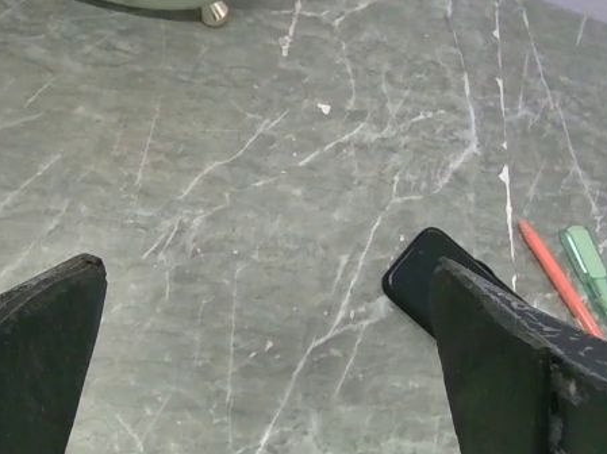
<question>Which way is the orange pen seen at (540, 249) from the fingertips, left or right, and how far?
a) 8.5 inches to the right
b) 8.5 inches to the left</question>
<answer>a</answer>
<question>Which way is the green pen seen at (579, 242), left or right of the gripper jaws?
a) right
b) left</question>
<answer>a</answer>
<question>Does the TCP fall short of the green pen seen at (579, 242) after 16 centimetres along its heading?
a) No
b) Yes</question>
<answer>b</answer>
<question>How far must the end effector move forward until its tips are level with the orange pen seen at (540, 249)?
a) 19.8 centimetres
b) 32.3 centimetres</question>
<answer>a</answer>
